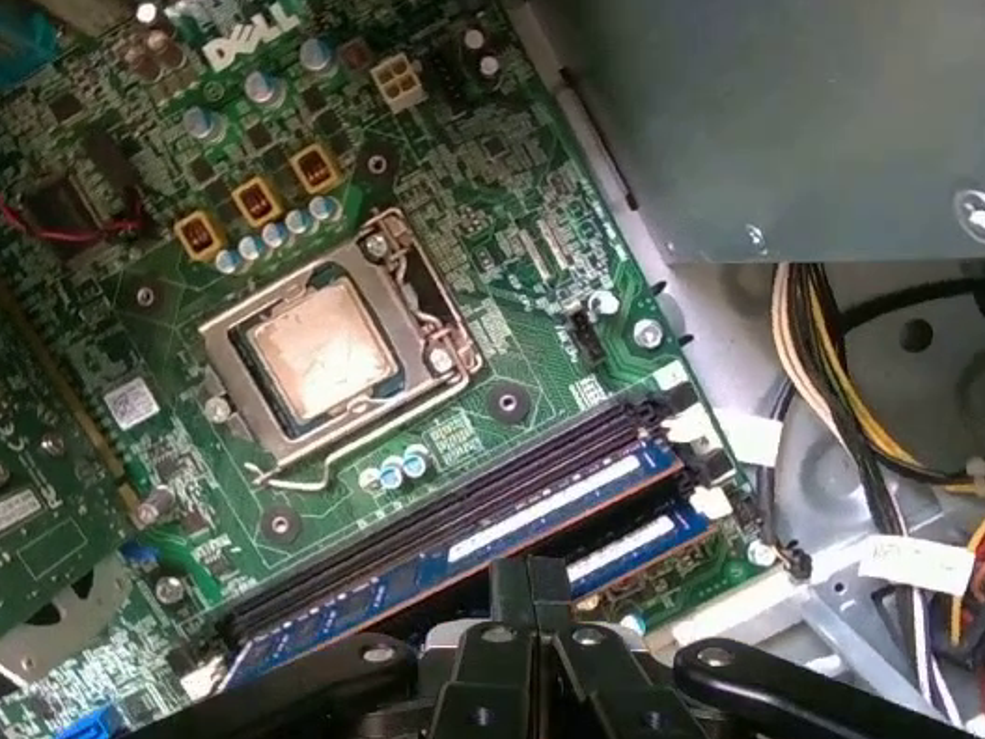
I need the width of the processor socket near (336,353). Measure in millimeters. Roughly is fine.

67 millimeters

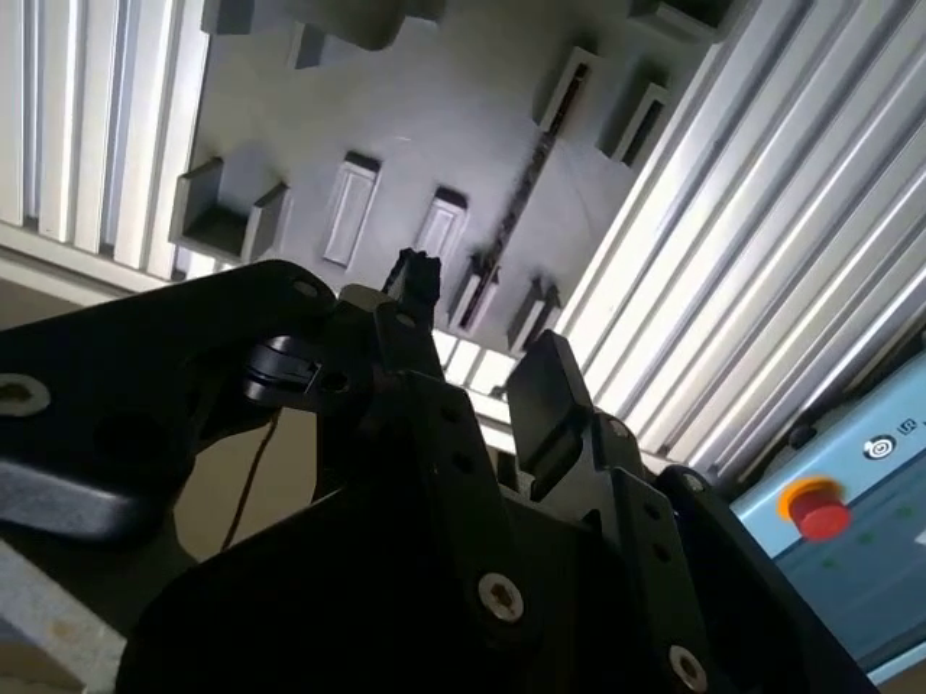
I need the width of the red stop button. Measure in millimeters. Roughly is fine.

27 millimeters

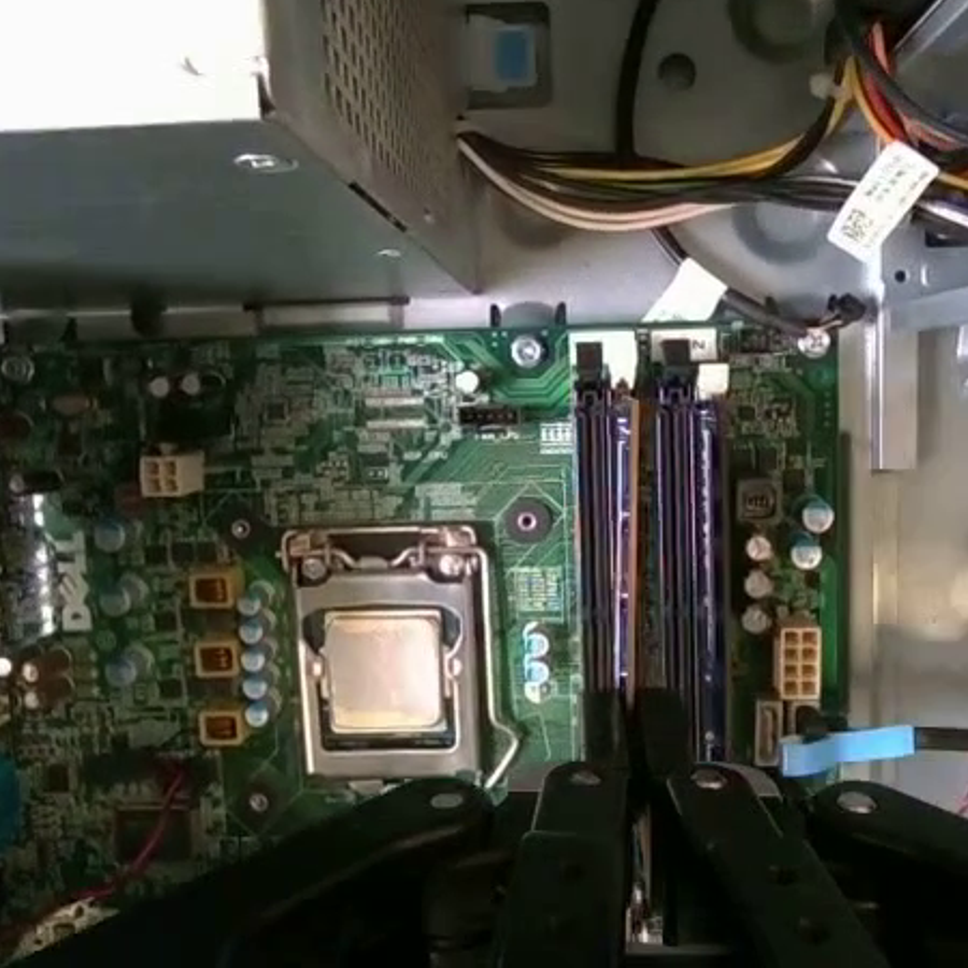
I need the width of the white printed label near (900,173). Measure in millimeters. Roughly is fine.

13 millimeters

